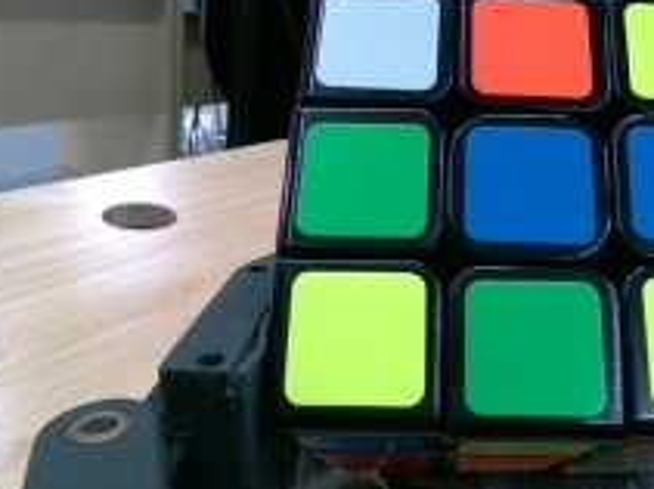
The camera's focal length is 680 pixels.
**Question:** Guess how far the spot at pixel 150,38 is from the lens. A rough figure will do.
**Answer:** 188 cm.

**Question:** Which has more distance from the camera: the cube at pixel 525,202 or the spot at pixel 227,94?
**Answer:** The spot at pixel 227,94.

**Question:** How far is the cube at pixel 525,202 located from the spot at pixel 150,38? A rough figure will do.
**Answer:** 193 cm.

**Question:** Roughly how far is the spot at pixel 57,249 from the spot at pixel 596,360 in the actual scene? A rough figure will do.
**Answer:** 42 cm.

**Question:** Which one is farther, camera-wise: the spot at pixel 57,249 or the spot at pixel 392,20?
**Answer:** The spot at pixel 57,249.

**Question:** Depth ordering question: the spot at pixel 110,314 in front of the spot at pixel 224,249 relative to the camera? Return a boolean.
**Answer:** True

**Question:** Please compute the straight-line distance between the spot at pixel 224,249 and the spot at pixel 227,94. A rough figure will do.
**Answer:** 121 cm.

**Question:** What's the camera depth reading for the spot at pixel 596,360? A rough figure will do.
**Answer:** 7 cm.

